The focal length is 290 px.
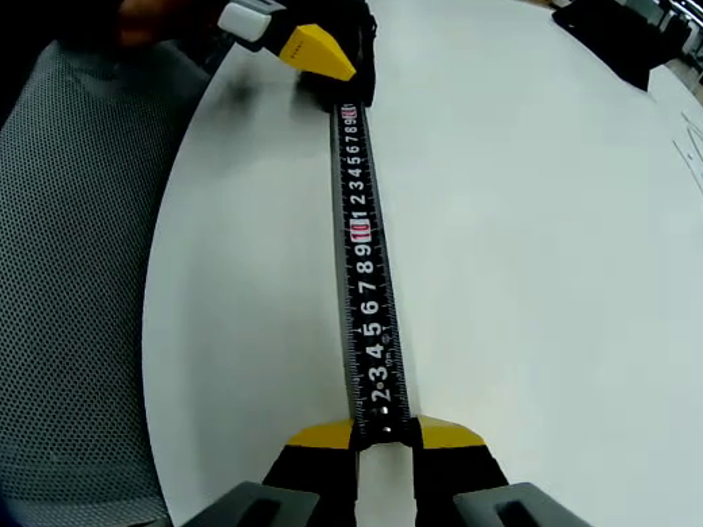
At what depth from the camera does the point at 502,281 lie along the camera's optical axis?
0.447 ft

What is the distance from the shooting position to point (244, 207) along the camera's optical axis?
6.92 inches

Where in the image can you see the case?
(354,31)

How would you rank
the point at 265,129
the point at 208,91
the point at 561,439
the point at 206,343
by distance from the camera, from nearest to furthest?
the point at 561,439 → the point at 206,343 → the point at 265,129 → the point at 208,91

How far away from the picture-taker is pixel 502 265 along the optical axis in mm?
139

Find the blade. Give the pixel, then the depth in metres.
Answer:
(362, 264), 0.136 metres

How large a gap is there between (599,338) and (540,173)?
0.115 m

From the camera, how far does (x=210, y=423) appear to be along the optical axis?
0.129 metres

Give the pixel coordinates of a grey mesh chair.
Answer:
(49, 304)

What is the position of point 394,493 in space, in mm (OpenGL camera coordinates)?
(18, -111, -105)

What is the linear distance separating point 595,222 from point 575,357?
0.095 metres

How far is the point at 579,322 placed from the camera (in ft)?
0.397

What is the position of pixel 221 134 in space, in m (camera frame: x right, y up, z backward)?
(-0.113, 0.112, -0.211)

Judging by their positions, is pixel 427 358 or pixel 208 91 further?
pixel 208 91

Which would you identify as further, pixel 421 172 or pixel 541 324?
pixel 421 172

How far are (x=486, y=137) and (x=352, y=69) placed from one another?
0.102 m

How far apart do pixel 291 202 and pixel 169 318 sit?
0.108 m

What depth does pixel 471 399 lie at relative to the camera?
0.118 metres

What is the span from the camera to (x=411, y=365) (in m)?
0.128

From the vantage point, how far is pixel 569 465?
3.62 inches
